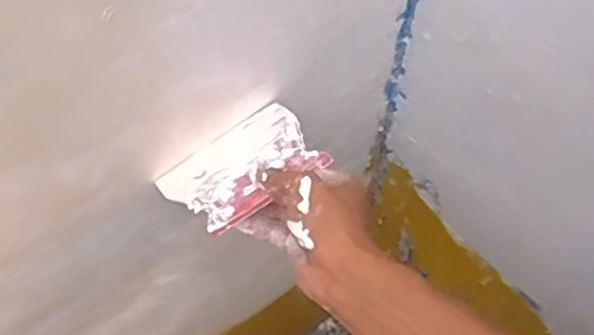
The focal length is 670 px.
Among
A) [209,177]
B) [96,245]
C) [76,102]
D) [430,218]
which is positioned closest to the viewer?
[76,102]

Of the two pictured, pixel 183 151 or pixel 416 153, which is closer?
pixel 183 151

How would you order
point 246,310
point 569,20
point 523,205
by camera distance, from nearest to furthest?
point 569,20 → point 523,205 → point 246,310

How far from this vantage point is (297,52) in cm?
57.2

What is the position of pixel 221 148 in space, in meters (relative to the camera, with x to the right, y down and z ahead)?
(-0.064, -0.016, 0.565)

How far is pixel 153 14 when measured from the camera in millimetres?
411

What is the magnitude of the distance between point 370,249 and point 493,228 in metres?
0.365

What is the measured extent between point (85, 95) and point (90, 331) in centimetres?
40.8

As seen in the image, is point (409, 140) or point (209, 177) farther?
point (409, 140)

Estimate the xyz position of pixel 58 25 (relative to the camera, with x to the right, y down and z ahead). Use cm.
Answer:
(-13.1, -7.8, 36.1)

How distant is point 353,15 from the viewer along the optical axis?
0.592 meters

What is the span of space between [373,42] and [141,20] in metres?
0.304

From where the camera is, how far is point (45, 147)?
0.432 m

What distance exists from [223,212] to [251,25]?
0.460 feet

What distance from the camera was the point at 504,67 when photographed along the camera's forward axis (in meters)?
0.580

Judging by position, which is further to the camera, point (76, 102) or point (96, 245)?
point (96, 245)

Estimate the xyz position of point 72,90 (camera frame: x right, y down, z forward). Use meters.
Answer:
(-0.139, -0.048, 0.409)

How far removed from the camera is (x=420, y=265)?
99.3 cm

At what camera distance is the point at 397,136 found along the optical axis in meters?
0.825

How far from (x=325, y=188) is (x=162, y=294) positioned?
38.1 cm

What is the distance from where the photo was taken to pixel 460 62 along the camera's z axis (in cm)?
63.0

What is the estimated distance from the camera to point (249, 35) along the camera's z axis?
1.646 ft

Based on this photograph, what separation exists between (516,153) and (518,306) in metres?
0.262
